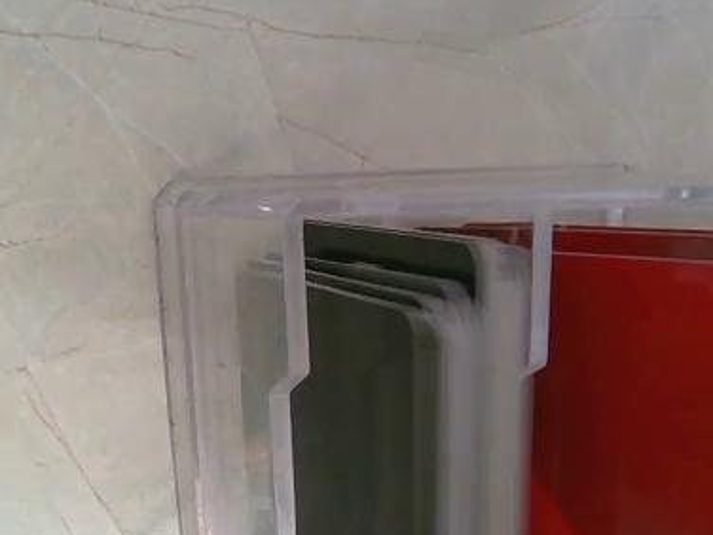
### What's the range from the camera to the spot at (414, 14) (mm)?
Around 145 mm.

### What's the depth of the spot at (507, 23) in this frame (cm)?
15.0 cm.

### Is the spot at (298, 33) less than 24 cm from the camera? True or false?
true

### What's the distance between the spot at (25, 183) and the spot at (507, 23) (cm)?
Best guess: 9.5 cm.

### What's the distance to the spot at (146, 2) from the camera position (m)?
Approximately 0.133 m.

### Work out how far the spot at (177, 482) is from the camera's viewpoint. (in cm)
That's 14.5 cm.

